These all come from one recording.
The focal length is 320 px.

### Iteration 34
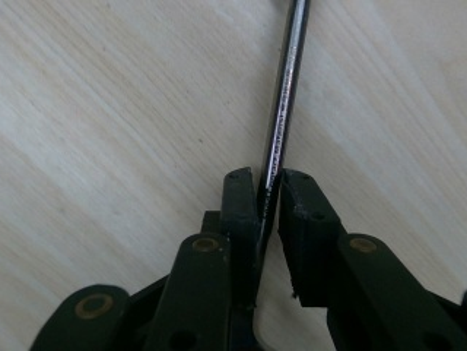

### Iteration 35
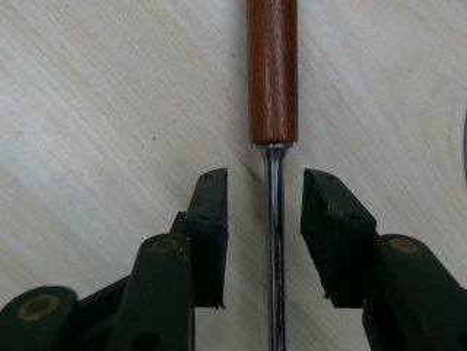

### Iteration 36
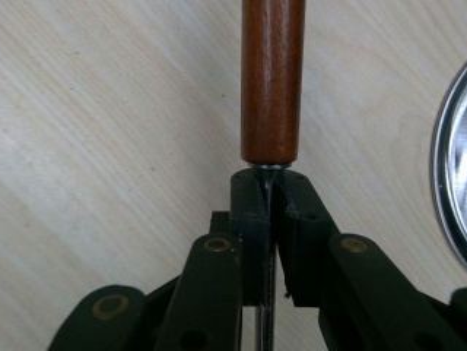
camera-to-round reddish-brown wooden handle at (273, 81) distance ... 84 mm
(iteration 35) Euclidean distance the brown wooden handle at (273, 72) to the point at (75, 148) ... 75 mm
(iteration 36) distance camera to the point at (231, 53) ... 135 mm
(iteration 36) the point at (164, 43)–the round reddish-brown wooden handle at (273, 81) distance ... 67 mm
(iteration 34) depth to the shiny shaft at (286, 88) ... 96 mm
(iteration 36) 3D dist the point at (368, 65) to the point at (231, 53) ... 64 mm
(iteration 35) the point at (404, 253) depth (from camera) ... 67 mm
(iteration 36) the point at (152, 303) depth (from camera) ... 65 mm
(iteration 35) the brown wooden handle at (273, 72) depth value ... 106 mm
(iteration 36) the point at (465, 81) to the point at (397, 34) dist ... 41 mm
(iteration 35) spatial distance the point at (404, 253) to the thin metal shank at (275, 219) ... 37 mm
